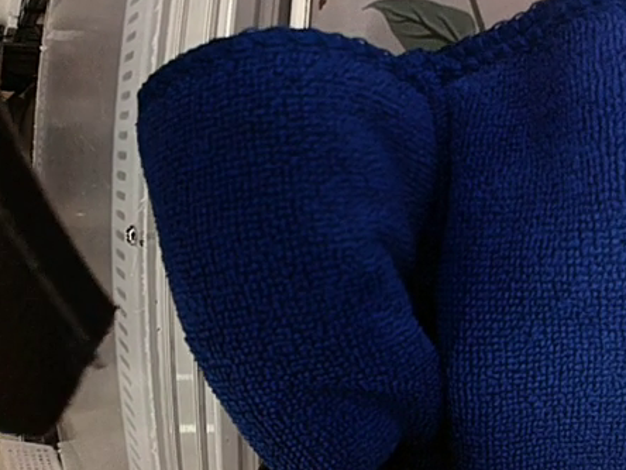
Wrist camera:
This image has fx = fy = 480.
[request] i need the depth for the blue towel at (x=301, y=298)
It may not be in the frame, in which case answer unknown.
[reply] I'd estimate 67 mm.
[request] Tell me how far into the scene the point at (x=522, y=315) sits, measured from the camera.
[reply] 71 mm, roughly.
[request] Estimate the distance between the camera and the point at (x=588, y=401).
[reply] 64 mm.
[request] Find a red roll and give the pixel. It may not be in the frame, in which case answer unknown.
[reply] unknown
